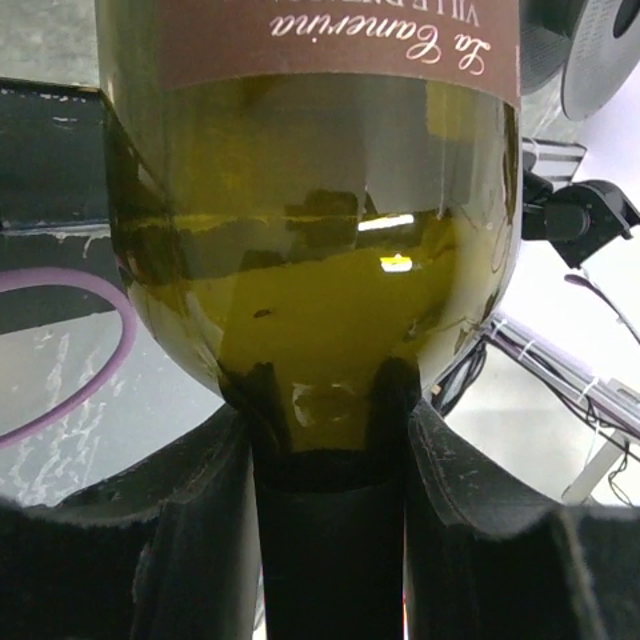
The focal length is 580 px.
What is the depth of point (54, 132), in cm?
24.8
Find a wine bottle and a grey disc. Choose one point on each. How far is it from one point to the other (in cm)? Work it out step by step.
Wine bottle: pixel (314, 130), depth ≈ 8.0 cm
Grey disc: pixel (604, 26), depth ≈ 45.4 cm
Gap in the image plane ≈ 29.1 cm
Depth gap = 45.4 - 8.0 = 37.4 cm
Total distance = sqrt(gap in the image plane^2 + depth gap^2) = sqrt(29.1^2 + 37.4^2) = 47.4 cm
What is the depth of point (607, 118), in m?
0.779
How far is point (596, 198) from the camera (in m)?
0.507
